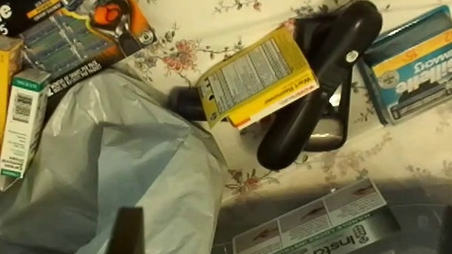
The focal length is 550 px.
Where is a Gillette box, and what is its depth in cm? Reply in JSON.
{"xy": [418, 65], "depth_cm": 55.1}
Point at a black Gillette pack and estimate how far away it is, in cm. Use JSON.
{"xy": [83, 12], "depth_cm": 54.1}
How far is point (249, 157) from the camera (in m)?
0.647
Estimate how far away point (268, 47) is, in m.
0.562
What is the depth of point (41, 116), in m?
0.563
